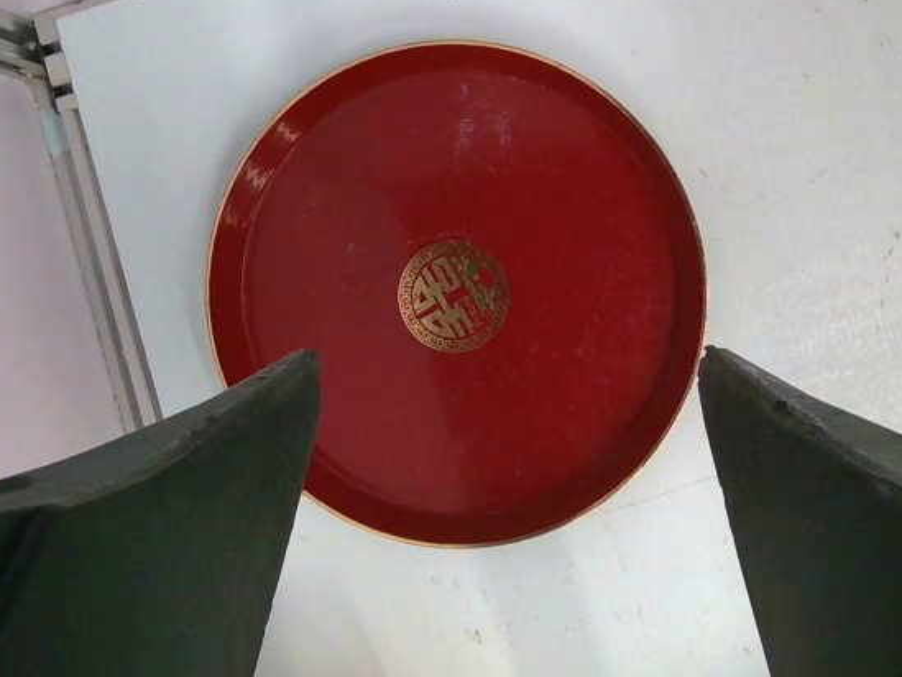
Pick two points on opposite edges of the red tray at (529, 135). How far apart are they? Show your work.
Physical size ≈ 30.2 cm
Opposite edges: (313, 87), (609, 494)
Apparent size = sqrt((609 - 313)^2 + (494 - 87)^2) = 503 px
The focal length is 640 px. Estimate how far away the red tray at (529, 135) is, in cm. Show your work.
Distance from the camera = focal length * physical size / apparent size = 640 * 30.2 / 503 = 38.4 cm
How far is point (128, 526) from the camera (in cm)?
7.6
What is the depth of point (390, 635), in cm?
42.6
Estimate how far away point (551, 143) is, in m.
0.392
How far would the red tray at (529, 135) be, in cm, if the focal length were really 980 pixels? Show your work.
Distance from the camera = focal length * physical size / apparent size = 980 * 30.2 / 503 = 58.8 cm
